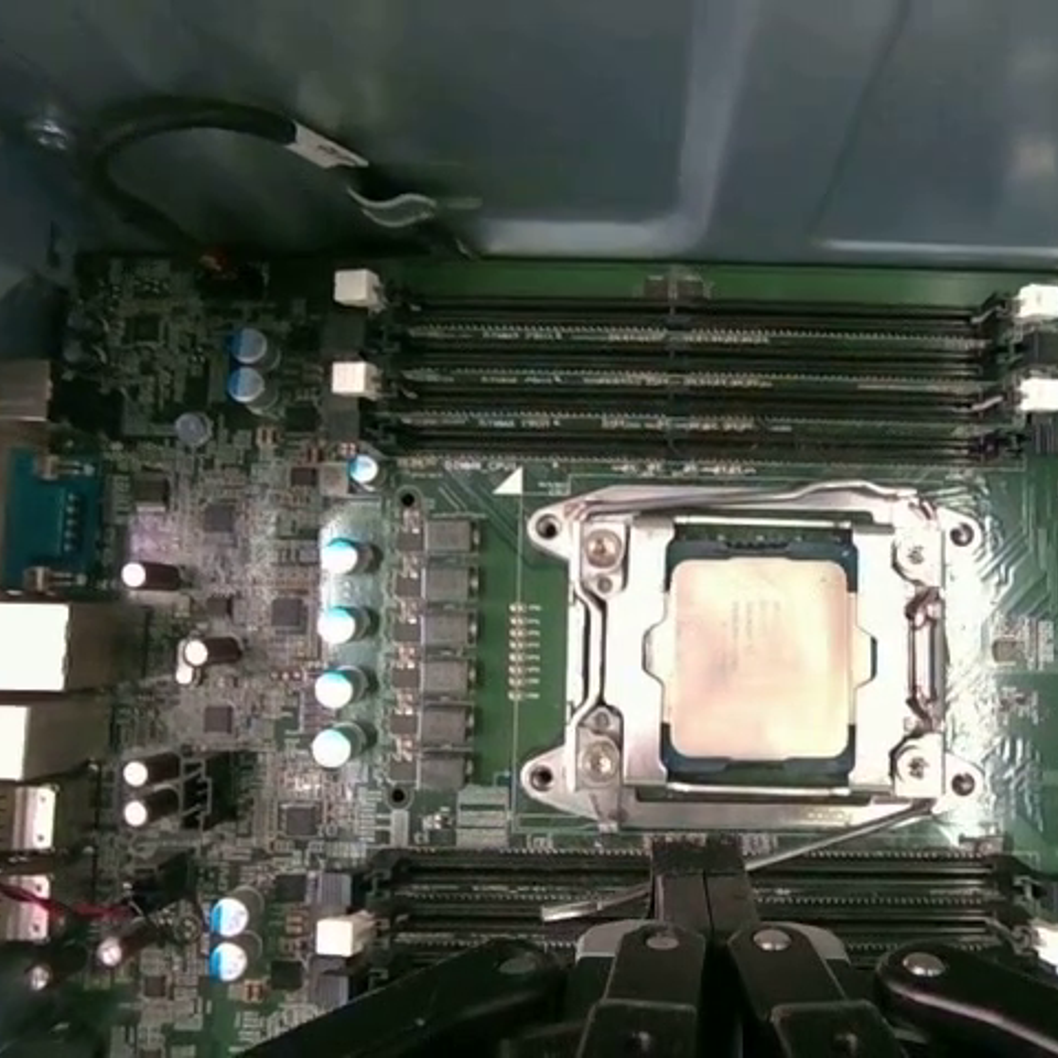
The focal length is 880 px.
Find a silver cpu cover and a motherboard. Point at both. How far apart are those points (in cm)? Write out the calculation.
Silver cpu cover: at (754, 629), depth ≈ 18.9 cm
Motherboard: at (521, 567), depth ≈ 19.7 cm
Gap in the image plane ≈ 5.3 cm
Depth gap = 19.7 - 18.9 = 0.8 cm
Straight-line distance = sqrt(gap in the image plane^2 + depth gap^2) = sqrt(5.3^2 + 0.8^2) = 5.4 cm
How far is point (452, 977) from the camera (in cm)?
10.1
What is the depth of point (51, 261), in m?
0.158
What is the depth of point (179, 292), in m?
0.201
